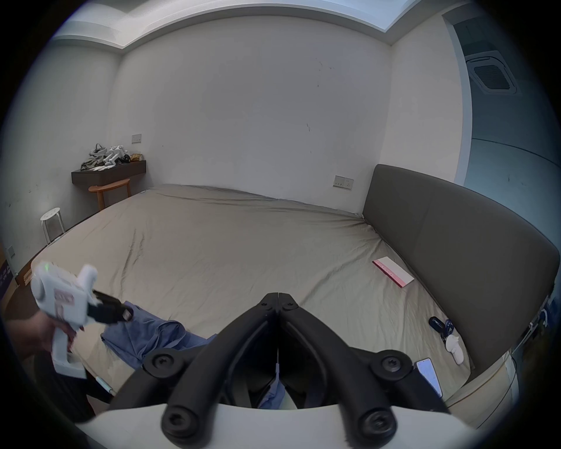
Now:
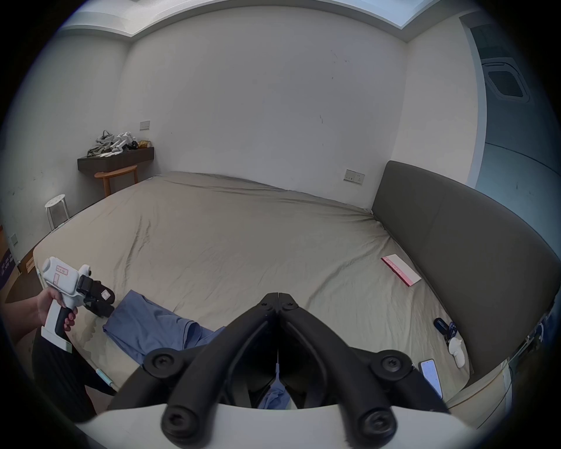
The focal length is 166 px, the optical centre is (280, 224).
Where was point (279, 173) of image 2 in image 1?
[269, 183]
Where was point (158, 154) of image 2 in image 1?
[150, 167]
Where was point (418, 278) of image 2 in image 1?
[411, 278]
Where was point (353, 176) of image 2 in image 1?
[342, 182]
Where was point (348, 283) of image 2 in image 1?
[338, 288]
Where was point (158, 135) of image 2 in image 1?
[150, 148]
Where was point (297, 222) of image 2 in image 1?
[287, 230]
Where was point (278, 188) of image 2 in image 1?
[268, 197]
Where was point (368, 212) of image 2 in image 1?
[359, 216]
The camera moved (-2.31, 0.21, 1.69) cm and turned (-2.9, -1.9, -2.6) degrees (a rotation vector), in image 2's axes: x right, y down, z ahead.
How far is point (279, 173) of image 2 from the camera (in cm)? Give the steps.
In image 1: (269, 183)
Lens distortion: small
Without the rotation = (269, 183) rotated by (2.9, 1.9, 2.6) degrees = (276, 174)
Parallax in x = 276 - 279 = -3 px, too small to triangulate
Depth ≈ 134.7 cm
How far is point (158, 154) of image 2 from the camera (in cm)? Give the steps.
In image 1: (150, 167)
Lens distortion: too large to triangulate
Depth ≈ 132.5 cm
